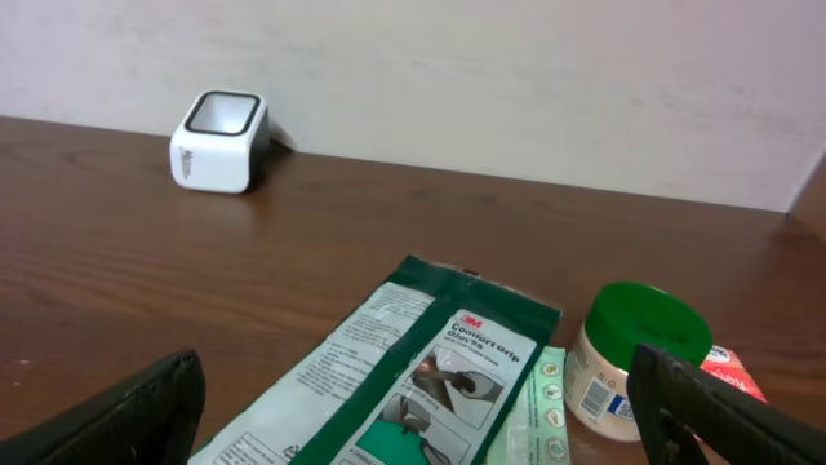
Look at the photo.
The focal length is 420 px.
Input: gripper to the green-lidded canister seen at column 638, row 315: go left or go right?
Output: right
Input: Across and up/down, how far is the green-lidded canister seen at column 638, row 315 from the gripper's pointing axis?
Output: right 5.4 inches / down 3.1 inches
